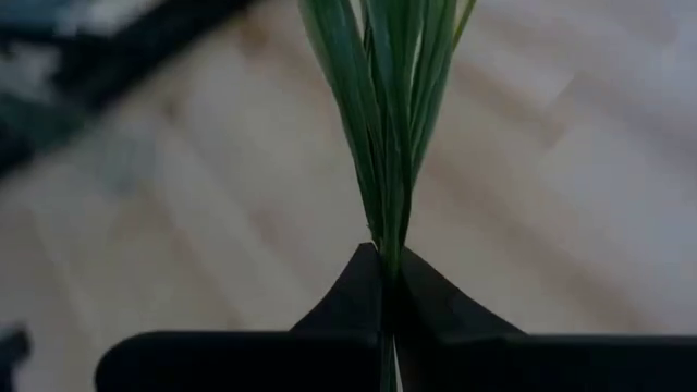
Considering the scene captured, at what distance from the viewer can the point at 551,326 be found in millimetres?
212

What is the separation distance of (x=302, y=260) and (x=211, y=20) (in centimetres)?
28.2

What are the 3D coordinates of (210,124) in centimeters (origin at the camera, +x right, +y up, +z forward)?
(-12.5, 6.6, 31.6)

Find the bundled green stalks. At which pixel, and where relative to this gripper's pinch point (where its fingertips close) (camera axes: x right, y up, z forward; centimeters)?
[389,235], offset (0.0, 0.8, -1.3)

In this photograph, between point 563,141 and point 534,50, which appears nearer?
point 563,141

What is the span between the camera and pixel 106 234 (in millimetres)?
285

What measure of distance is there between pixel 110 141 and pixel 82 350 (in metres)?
0.181

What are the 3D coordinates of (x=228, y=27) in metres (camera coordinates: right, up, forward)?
(-0.128, 0.177, 0.366)

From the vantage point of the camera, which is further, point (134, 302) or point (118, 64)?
point (118, 64)

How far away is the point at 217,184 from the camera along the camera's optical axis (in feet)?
0.948

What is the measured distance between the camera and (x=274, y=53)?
34.0cm

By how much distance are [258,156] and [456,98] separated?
0.169 metres

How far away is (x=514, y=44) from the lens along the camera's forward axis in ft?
0.994

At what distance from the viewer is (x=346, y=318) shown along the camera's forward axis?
0.062 metres

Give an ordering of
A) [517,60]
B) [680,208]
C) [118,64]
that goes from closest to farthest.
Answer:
1. [680,208]
2. [517,60]
3. [118,64]

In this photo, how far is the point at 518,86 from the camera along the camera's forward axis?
285 millimetres

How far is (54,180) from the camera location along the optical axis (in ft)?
1.039

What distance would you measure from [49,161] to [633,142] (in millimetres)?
488
